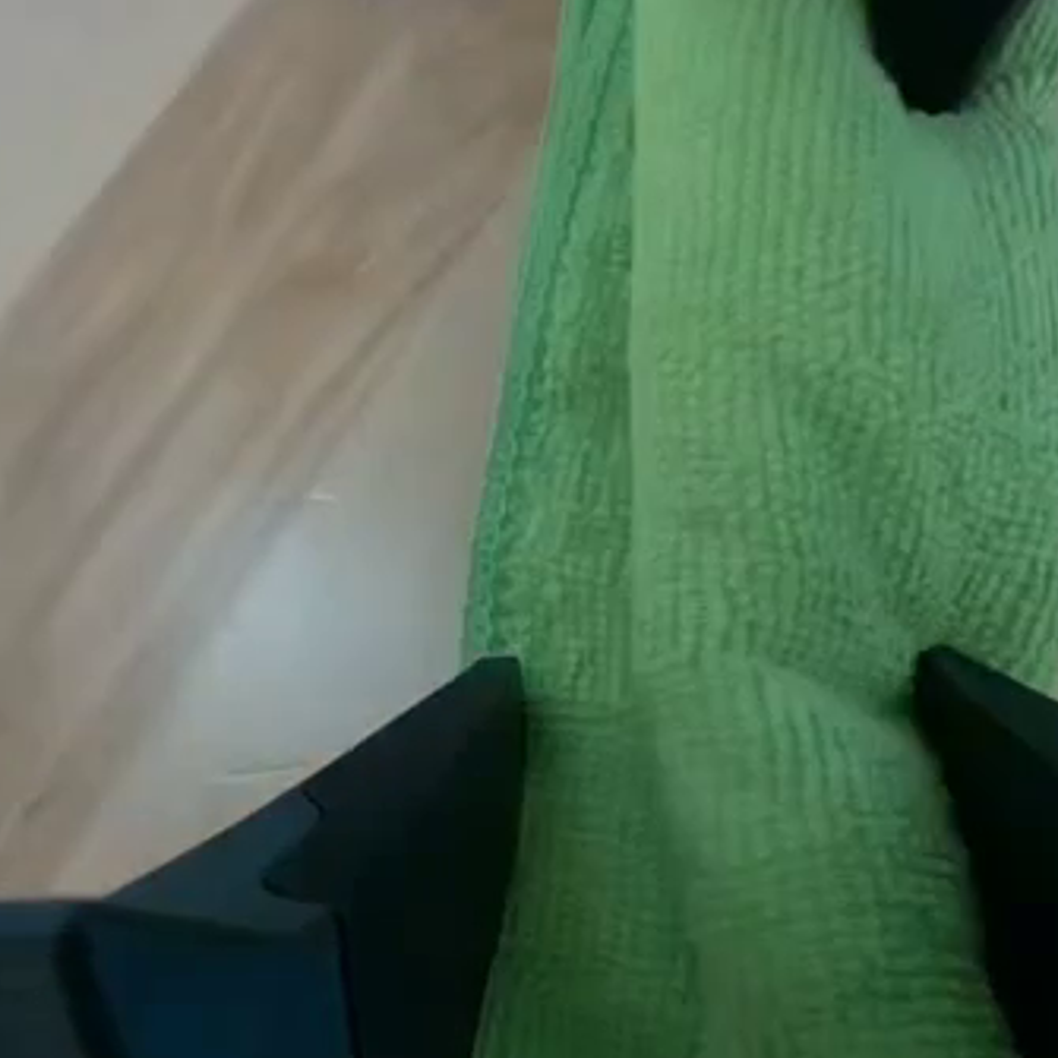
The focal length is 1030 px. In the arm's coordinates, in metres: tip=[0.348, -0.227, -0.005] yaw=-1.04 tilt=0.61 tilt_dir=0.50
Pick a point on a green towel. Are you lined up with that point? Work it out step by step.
Green towel: pixel (778, 513)
Going straight down, the gripper lands at: (709, 699)
Error right in the picture: about 0.006 m
Error up in the picture: about 0.016 m
Picture right, in the arm's axes = (cos(yaw), sin(yaw)) = (cos(-1.04), sin(-1.04)) = (0.506, -0.862)
Picture up, in the arm's axes = (-sin(yaw), cos(yaw)) = (0.862, 0.506)
Move = error right * picture right + error up * picture up = 0.006 * (0.506, -0.862) + 0.016 * (0.862, 0.506) = (0.017, 0.003) m
Goal = tip + move = (0.348, -0.227) + (0.017, 0.003) = (0.365, -0.224) m
Length of the move = sqrt(0.017^2 + 0.003^2) = 0.017 m
Lined up (within 0.02 m)? 0.017 < 0.02, so yes
